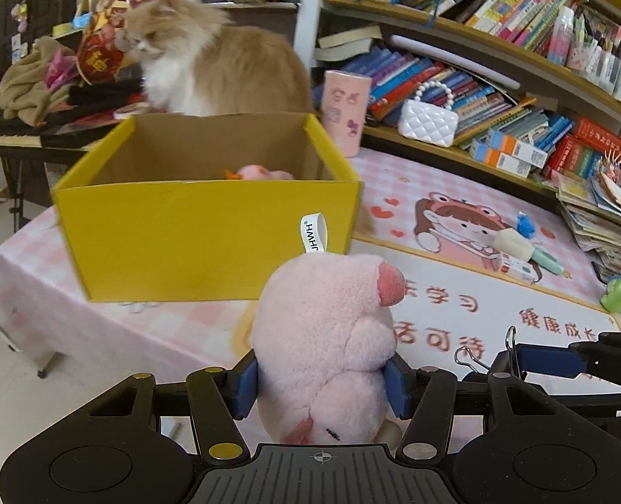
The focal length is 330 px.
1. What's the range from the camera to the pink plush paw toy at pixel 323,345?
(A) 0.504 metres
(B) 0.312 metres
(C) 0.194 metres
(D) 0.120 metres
(D) 0.120 metres
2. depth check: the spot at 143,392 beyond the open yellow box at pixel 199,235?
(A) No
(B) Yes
(A) No
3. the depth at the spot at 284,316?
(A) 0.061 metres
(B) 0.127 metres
(B) 0.127 metres
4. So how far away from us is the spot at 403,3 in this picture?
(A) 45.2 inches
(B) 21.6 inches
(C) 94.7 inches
(B) 21.6 inches
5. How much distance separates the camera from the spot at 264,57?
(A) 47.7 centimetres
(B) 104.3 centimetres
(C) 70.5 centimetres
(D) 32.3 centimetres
(A) 47.7 centimetres
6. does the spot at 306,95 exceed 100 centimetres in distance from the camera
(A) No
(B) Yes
(A) No
